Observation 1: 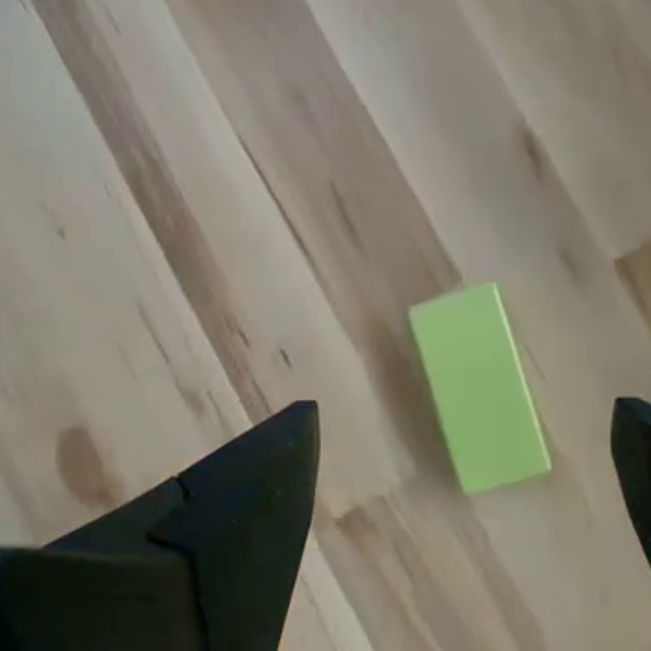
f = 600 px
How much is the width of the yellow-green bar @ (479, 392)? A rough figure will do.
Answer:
3 cm
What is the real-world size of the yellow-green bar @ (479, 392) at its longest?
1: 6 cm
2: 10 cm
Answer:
1: 6 cm
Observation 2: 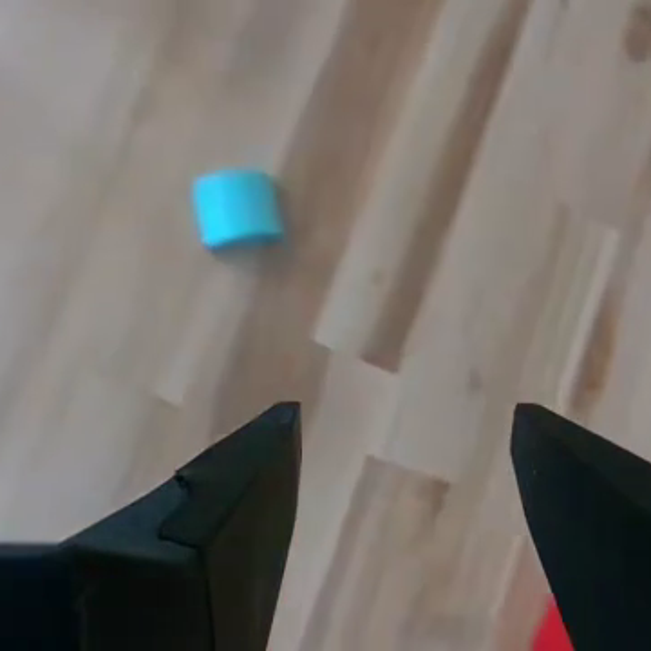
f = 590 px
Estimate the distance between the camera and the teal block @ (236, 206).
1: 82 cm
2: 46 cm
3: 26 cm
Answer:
3: 26 cm
